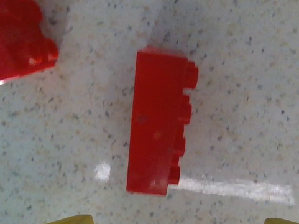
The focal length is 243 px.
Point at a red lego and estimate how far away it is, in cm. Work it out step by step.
Pixel: (159, 122)
Endpoints: (131, 119), (188, 123)
Apparent size = √((188 - 131)² + (123 - 119)²) = 57 px
Physical size ≈ 2.4 cm
Depth = focal length · physical size / apparent size = 243 · 2.4 / 57 = 10.2 cm
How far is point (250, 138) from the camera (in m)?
0.137
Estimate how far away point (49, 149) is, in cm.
13.9
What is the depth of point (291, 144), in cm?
13.9
